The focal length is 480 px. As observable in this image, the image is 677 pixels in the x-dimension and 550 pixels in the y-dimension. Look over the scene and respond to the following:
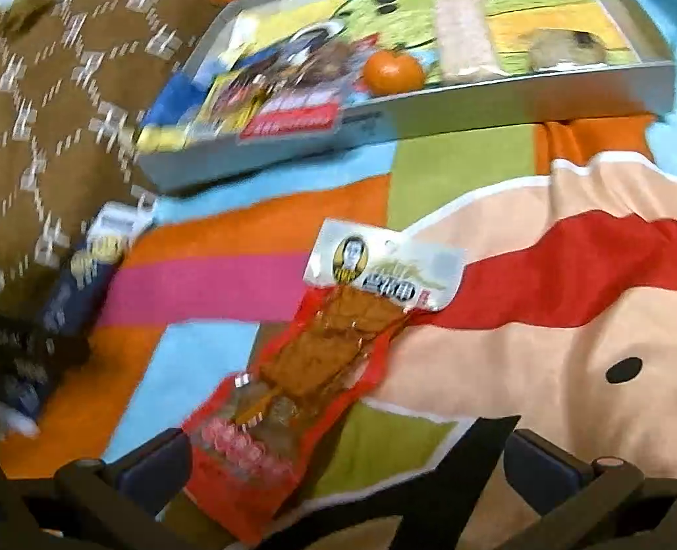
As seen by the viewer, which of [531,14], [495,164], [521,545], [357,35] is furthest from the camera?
[357,35]

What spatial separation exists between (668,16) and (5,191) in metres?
0.54

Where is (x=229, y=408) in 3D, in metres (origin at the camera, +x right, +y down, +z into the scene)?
(-0.051, 0.062, 0.218)

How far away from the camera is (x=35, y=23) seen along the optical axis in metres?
0.39

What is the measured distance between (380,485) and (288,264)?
0.14m

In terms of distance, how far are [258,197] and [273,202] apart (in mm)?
20

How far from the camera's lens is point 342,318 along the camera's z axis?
0.23 m

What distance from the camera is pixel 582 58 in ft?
0.77

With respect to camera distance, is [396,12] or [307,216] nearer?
[307,216]

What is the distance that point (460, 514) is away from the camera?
0.15m

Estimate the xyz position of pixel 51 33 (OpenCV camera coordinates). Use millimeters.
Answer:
(-287, -249, 384)

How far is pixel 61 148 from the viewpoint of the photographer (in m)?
0.33

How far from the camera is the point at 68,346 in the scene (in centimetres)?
20.0

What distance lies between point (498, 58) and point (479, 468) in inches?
8.50

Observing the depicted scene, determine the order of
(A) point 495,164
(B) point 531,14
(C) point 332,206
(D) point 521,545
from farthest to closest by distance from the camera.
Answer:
(B) point 531,14, (C) point 332,206, (A) point 495,164, (D) point 521,545

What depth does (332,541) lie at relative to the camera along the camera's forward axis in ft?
0.52

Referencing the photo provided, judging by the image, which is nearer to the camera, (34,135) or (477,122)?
(477,122)

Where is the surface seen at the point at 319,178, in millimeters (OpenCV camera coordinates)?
(-12, -58, 287)

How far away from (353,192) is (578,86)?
14.0 cm

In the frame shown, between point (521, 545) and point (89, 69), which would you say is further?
point (89, 69)

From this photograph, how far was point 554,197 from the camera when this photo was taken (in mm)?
225

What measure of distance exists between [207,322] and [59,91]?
269 millimetres

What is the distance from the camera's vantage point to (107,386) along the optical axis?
257mm
